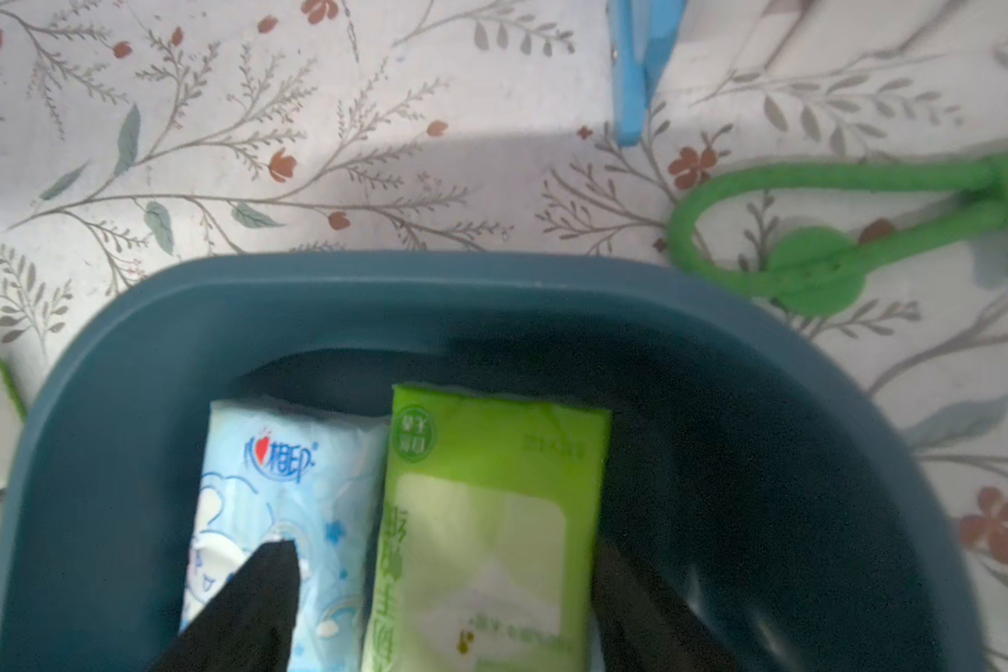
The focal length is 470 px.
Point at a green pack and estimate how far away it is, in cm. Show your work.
Position in the image: (474, 654)
Edge pixels: (377, 554), (590, 574)
Size in pixels = sqrt((590 - 377)^2 + (574 - 554)^2) = 214 px
Physical size ≈ 4.7 cm
Depth = focal length * physical size / size in pixels = 470 * 4.7 / 214 = 10.3 cm
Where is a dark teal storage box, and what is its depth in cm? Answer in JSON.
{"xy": [765, 490], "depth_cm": 9.2}
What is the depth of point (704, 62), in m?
0.126
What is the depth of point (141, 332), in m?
0.099
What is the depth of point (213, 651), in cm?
6.5
